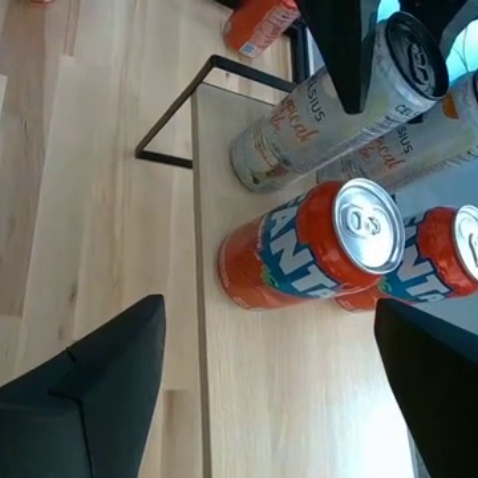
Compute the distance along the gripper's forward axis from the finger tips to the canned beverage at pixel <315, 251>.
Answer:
114mm.
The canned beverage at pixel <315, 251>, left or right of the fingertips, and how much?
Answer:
Right by 28mm.
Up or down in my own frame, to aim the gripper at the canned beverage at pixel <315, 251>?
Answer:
Down.
